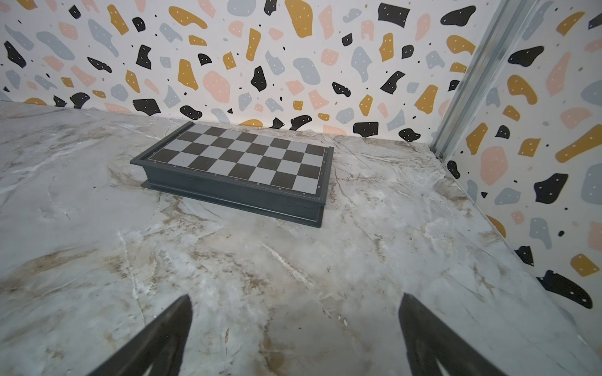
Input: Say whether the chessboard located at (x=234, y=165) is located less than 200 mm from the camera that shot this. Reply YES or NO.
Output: NO
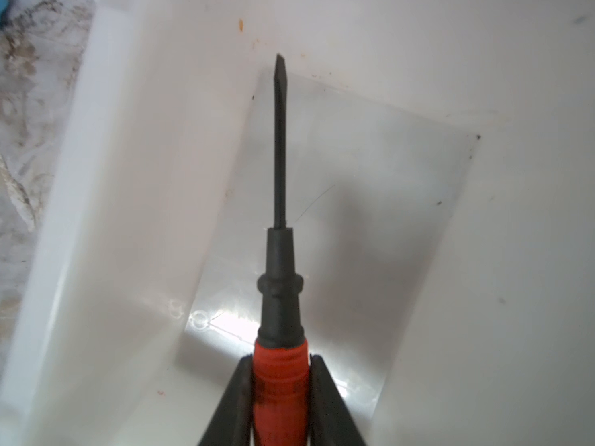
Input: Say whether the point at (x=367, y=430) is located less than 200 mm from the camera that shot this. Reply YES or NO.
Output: YES
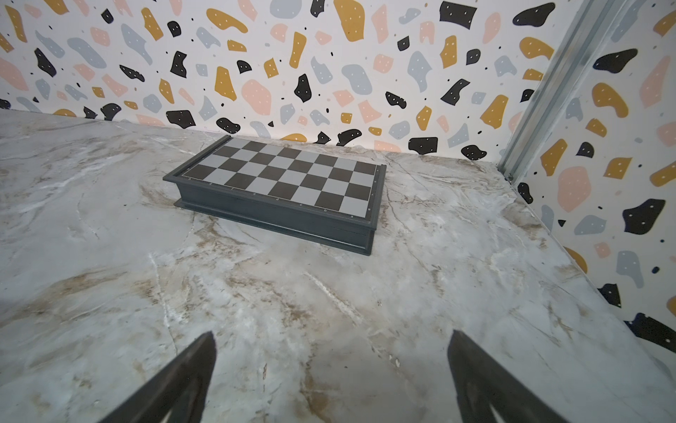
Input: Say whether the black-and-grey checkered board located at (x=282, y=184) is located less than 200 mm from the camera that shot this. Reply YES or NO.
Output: NO
